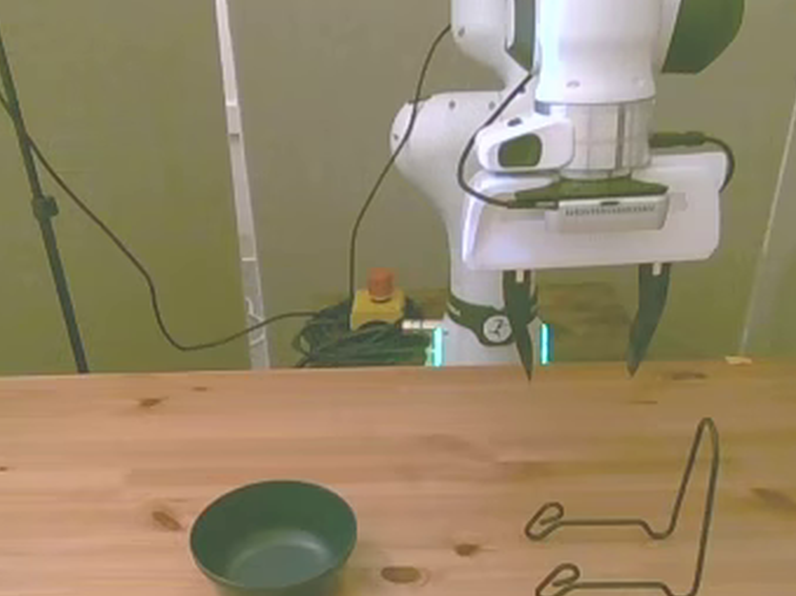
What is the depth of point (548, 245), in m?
0.707
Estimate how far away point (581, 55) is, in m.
0.627
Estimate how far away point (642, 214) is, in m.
0.695
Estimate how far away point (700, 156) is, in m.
0.688
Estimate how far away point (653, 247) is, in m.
0.706
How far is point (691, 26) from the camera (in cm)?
68.9
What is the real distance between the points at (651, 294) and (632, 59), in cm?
18.2
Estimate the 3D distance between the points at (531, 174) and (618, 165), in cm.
6.1
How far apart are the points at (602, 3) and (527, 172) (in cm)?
11.8
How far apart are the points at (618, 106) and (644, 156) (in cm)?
4.5
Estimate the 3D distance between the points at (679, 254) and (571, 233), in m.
0.085
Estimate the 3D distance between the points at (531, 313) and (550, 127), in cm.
14.8
